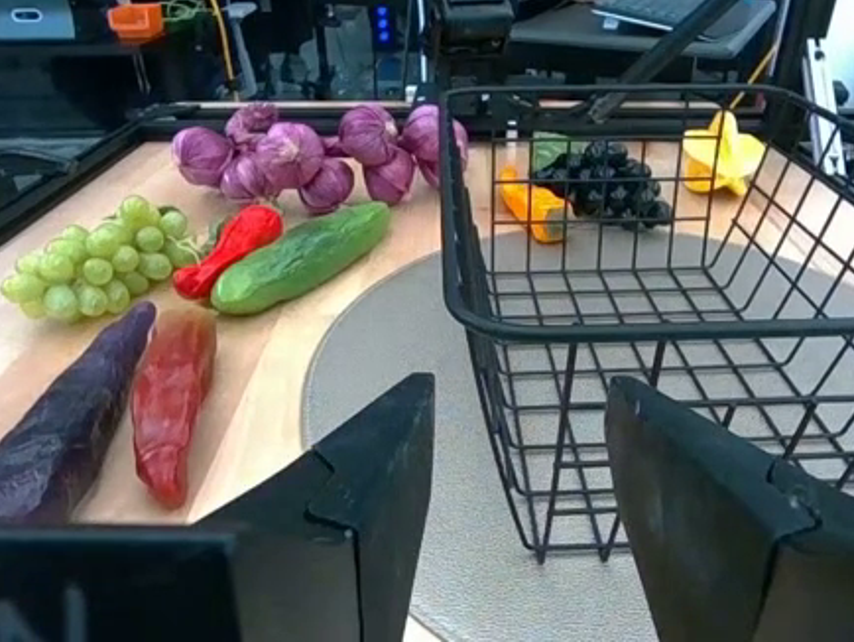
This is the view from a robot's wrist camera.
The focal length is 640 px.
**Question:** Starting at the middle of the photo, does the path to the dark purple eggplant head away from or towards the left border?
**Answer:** Towards.

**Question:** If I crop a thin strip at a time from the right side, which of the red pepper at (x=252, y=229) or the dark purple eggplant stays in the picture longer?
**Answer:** The dark purple eggplant.

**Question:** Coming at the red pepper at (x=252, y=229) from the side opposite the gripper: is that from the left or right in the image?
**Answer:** Left.

